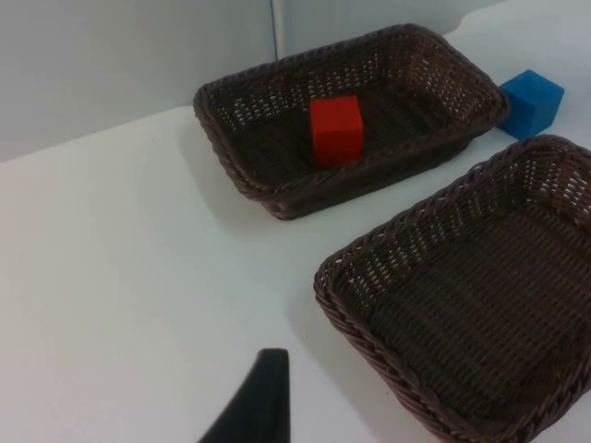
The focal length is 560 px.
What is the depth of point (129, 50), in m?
0.62
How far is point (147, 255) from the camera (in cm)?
55.6
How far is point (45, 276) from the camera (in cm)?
54.5
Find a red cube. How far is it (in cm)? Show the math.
Position in the image: (335, 129)
Opposite edges: (311, 134), (363, 128)
Size in pixels = √((363 − 311)² + (134 − 128)²) = 52 px
True size ≈ 5.1 cm
Depth = focal length × true size ÷ size in pixels = 560 × 5.1 ÷ 52 = 54.9 cm
